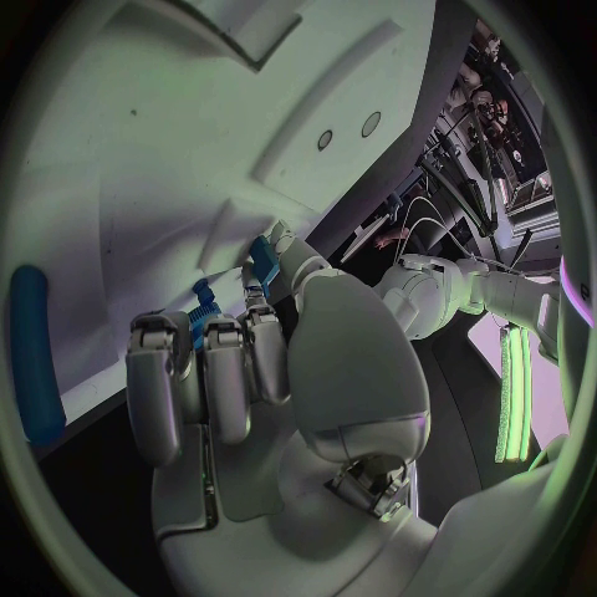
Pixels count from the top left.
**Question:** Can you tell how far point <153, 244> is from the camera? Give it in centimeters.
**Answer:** Roughly 6.7 centimeters.

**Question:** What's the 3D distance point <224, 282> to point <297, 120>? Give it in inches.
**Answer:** It comes to 5.5 inches.

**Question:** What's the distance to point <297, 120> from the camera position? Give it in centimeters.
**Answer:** Roughly 6.8 centimeters from the viewpoint.

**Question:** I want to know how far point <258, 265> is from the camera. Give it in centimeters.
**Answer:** Depth: 13.0 centimeters.

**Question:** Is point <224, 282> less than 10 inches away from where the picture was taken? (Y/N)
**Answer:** Y

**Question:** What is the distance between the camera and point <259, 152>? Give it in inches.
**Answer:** Roughly 3.0 inches from the viewpoint.

